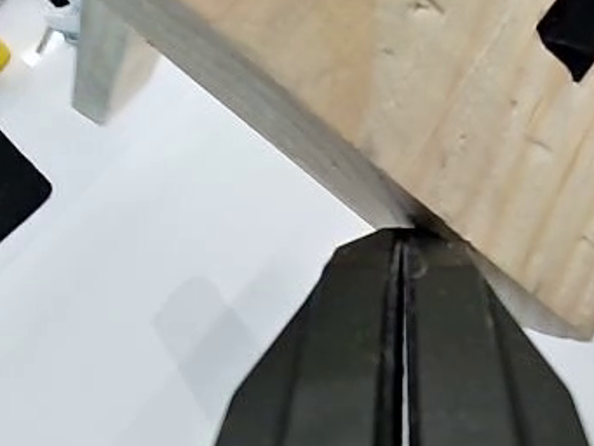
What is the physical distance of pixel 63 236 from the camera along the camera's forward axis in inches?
18.51

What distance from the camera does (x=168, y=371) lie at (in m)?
0.355

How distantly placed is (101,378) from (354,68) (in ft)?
1.140

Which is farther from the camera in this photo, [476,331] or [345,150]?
[345,150]

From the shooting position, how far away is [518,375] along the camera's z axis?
0.060 meters

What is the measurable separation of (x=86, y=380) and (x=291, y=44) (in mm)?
356

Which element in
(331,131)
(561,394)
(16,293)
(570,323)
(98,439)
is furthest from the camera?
(16,293)

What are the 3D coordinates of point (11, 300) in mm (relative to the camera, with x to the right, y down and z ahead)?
(-212, 58, 453)

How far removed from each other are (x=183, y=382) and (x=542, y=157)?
0.980 feet

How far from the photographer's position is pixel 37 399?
388 mm

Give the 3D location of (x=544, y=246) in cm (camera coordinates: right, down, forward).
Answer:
(4.9, 0.5, 9.7)

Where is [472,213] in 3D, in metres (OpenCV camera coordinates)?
(0.031, -0.002, 0.091)

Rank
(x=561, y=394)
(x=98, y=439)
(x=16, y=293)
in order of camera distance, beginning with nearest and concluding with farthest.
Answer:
1. (x=561, y=394)
2. (x=98, y=439)
3. (x=16, y=293)

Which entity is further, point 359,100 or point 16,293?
point 16,293

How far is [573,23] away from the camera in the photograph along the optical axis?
3.44 inches

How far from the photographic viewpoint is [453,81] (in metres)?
0.082

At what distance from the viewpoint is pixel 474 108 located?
3.30 inches

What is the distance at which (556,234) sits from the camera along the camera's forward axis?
0.098 m

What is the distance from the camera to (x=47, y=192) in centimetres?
51.1

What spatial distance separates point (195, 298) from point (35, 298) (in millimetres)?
141

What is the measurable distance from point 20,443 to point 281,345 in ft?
1.207

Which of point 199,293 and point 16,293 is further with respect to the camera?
point 16,293
